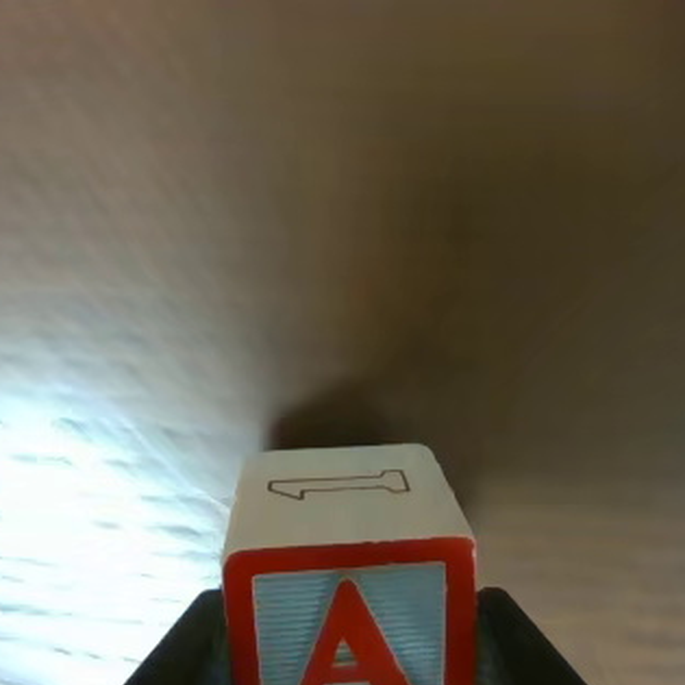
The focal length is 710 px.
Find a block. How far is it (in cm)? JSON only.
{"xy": [346, 544], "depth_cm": 8.0}
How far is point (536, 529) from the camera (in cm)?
12.0
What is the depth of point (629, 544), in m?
0.12
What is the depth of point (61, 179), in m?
0.10
